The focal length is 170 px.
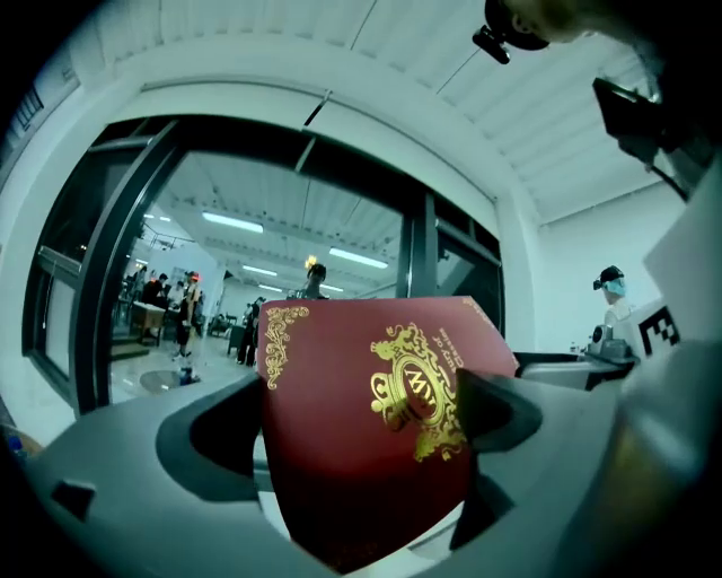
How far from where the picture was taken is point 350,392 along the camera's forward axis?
4.35 inches

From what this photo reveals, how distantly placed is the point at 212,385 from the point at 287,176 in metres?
3.103

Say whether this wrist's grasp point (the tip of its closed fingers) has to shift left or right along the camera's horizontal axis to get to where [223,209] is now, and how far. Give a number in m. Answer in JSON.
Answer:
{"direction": "left", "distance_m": 2.542}

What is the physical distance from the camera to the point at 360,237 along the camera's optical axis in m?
3.096

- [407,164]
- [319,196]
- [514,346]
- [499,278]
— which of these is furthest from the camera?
[319,196]

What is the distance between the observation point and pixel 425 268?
84.2cm

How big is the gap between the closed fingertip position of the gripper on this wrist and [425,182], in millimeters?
1142

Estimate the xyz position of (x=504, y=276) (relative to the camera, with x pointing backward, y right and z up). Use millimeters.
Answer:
(-1179, 1224, 134)

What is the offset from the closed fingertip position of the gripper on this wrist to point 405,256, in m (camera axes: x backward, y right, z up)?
(-0.911, 0.275, 0.270)

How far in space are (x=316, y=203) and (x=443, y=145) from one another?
1.878 m

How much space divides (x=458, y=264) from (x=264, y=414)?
4.041ft

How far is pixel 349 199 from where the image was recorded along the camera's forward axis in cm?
216.9

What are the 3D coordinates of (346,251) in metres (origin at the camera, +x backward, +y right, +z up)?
(-2.991, -0.234, 0.730)

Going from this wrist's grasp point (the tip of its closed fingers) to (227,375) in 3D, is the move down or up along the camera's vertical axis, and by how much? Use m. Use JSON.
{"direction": "down", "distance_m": 1.428}

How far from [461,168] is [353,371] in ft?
5.615

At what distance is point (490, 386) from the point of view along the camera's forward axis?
0.073 m

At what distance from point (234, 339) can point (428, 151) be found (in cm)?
510.4

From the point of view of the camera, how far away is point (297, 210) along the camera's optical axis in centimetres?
252.0

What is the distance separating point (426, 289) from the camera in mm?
822

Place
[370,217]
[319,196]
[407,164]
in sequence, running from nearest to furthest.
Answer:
[407,164], [319,196], [370,217]

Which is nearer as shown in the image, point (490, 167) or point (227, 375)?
point (490, 167)

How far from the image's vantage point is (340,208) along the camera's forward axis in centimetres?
237.7

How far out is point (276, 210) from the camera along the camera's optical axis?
2556mm

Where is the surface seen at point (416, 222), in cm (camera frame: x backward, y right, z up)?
(-98.5, 35.4, 42.9)

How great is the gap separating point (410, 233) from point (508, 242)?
3.251ft

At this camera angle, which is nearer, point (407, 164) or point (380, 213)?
point (407, 164)

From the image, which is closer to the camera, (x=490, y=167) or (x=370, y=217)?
(x=490, y=167)
